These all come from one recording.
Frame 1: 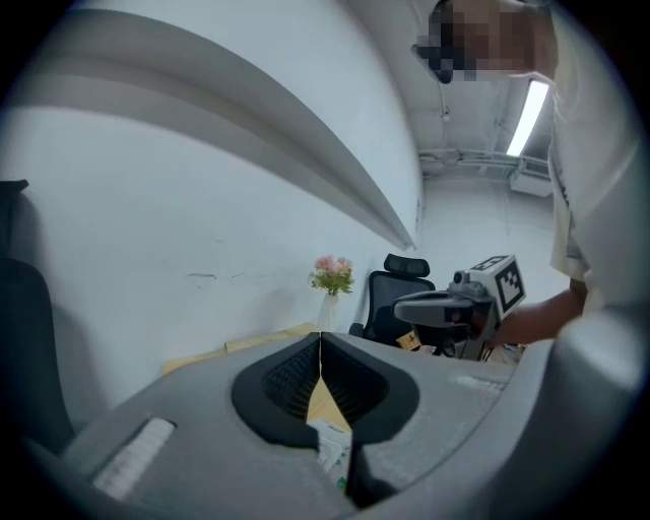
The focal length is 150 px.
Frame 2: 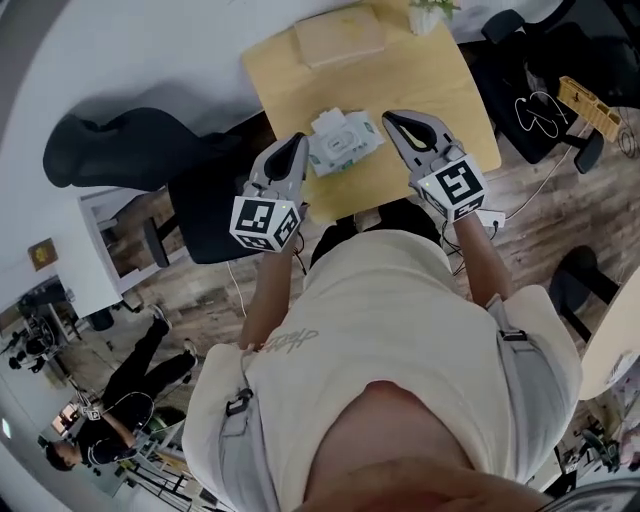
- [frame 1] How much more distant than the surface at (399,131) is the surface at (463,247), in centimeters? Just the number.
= 133.9
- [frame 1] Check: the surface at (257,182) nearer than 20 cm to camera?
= nope
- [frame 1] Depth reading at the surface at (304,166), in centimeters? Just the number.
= 56.1
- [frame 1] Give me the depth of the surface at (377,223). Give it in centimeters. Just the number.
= 127.7
